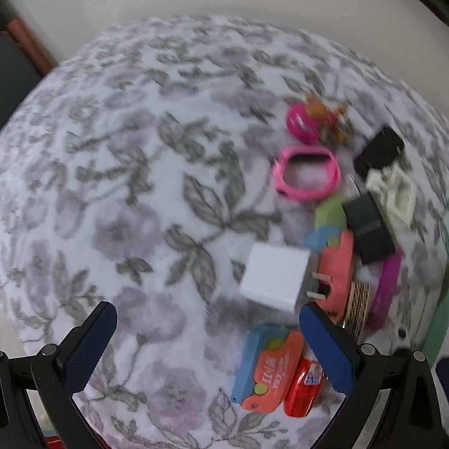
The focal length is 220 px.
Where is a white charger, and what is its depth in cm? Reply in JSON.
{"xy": [273, 278], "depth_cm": 13.1}
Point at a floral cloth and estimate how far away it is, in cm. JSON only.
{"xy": [124, 197], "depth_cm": 19.5}
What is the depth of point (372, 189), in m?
0.147
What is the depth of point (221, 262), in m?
0.170
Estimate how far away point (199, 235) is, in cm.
17.7
